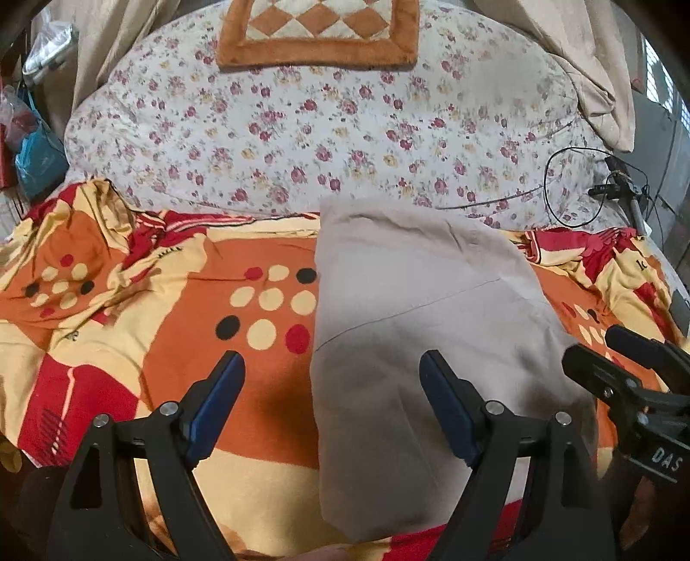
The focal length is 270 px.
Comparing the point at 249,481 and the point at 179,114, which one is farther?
the point at 179,114

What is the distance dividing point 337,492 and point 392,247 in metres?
0.207

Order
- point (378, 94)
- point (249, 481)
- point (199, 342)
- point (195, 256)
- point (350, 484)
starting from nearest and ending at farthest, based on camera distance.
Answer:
point (350, 484)
point (249, 481)
point (199, 342)
point (195, 256)
point (378, 94)

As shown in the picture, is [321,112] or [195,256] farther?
[321,112]

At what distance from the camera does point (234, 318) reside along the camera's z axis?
26.9 cm

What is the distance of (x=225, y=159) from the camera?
1.415ft

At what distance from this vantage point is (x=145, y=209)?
45.3cm

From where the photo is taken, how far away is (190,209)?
45.9 cm

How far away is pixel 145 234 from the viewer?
416 mm

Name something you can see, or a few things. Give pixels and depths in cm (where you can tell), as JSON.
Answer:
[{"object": "brown checkered cushion", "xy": [319, 30]}, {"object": "floral quilt", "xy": [327, 129], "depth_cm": 42.6}, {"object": "beige garment", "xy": [413, 302], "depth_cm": 20.0}]

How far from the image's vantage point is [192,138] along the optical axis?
1.404 ft

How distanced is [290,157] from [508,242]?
1.223ft

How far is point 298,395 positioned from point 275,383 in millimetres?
23

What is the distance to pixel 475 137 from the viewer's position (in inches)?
17.04

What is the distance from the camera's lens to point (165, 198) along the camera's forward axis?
0.447 metres

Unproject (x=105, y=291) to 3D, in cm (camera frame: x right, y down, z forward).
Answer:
(-36.6, 1.4, 31.3)

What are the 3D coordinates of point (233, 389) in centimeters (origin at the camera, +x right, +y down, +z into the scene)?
(-4.0, 4.3, 9.5)

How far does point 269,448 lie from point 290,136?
46.7 centimetres
